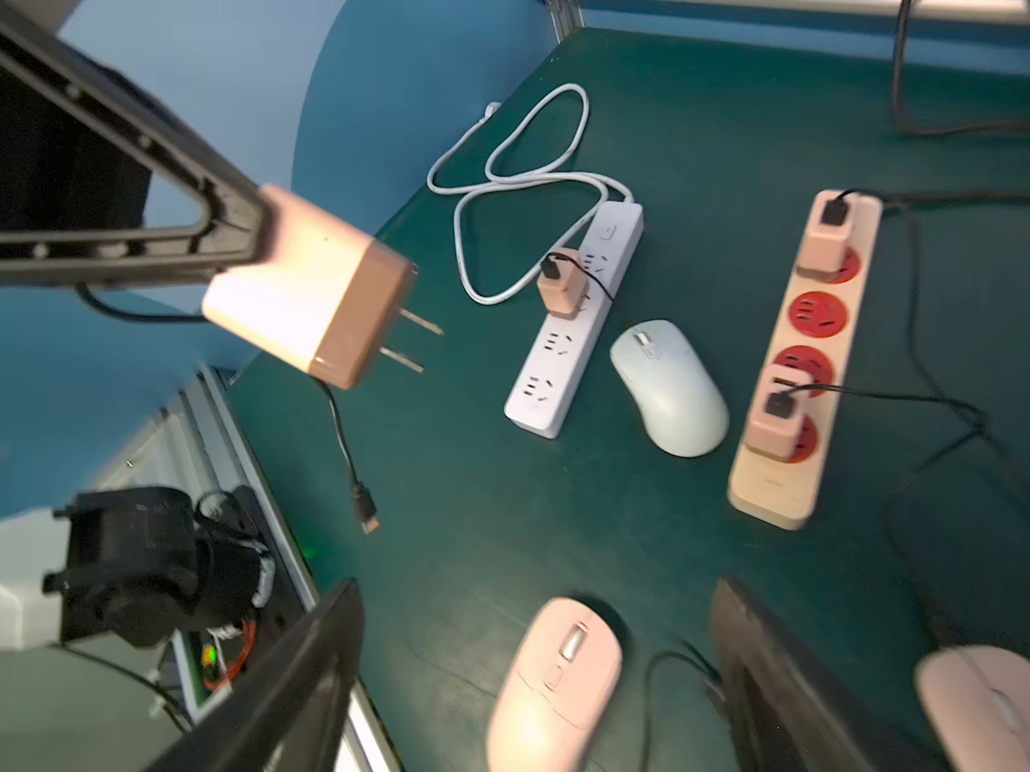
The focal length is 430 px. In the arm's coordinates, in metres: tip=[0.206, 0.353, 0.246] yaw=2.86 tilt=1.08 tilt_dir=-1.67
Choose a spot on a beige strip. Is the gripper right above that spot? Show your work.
Beige strip: pixel (773, 497)
Spot straight below the gripper: (647, 657)
Gap right in the image ≈ 0.093 m
Gap up in the image ≈ 0.080 m
Image right, in the arm's axes = (cos(yaw), sin(yaw)) = (cos(2.86), sin(2.86)) = (-0.961, 0.278)
Image up, in the arm's axes = (-sin(yaw), cos(yaw)) = (-0.278, -0.961)
Move = gap right · image right + gap up · image up = 0.093 · (-0.961, 0.278) + 0.080 · (-0.278, -0.961) = (-0.112, -0.051) m
Goal = tip + move = (0.206, 0.353) + (-0.112, -0.051) = (0.094, 0.302) m
Length of the move = √((-0.112)² + (-0.051)²) = 0.123 m
Lined up (within 0.02 m)? 0.123 ≥ 0.02, so no
